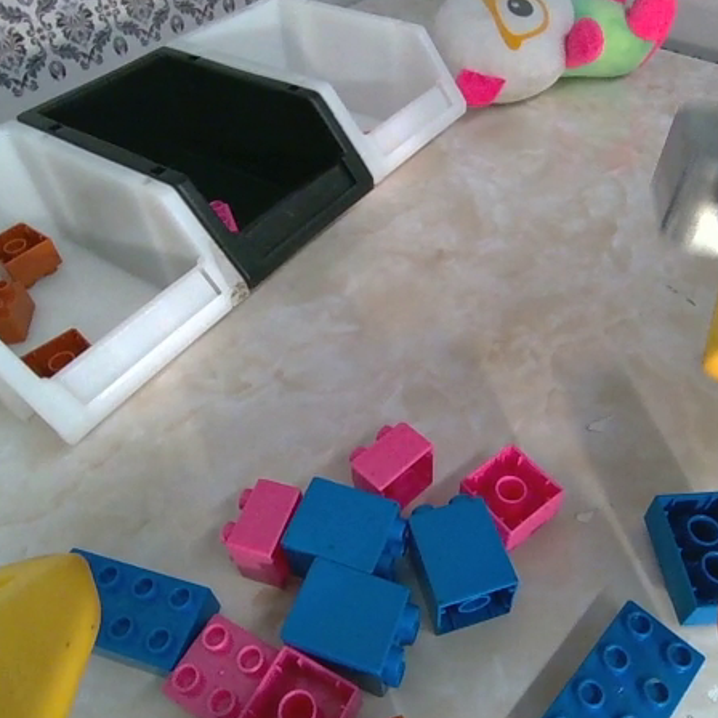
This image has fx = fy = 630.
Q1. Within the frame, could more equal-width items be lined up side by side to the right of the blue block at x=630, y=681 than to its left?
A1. No.

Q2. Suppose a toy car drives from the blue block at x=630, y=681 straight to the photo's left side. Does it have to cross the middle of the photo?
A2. Yes.

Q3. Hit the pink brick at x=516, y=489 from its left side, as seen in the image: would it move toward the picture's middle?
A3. No.

